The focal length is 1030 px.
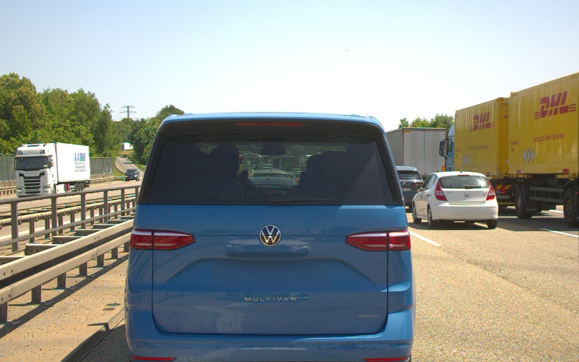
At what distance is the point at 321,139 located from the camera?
630 cm

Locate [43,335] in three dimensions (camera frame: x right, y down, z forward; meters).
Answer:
(-2.09, 1.34, 8.83)

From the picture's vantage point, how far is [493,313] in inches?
431

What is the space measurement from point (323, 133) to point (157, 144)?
1024mm

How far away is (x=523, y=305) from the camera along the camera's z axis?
11.6 metres

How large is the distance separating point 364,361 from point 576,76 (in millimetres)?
22742

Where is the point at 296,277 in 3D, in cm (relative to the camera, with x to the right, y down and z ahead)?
(6, 60, 628)

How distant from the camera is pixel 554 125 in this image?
2939 centimetres

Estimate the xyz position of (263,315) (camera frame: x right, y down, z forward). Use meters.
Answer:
(-0.14, 0.83, 6.22)

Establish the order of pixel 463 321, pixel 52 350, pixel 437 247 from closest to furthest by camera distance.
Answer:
pixel 52 350, pixel 463 321, pixel 437 247

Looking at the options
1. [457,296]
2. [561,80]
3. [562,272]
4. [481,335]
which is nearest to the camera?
[481,335]

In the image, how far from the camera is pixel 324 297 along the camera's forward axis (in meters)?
6.22

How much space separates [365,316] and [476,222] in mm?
20847

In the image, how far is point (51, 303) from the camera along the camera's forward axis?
35.2 ft

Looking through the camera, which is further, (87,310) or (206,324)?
(87,310)

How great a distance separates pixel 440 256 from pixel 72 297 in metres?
8.10

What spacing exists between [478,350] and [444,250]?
10705 millimetres

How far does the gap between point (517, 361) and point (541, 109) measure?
2340cm

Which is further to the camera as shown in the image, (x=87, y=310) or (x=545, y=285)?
(x=545, y=285)

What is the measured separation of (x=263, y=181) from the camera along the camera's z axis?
20.5 ft

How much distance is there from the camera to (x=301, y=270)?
6244mm

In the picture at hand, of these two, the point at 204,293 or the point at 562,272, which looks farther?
the point at 562,272

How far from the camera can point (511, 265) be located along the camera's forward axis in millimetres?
16371
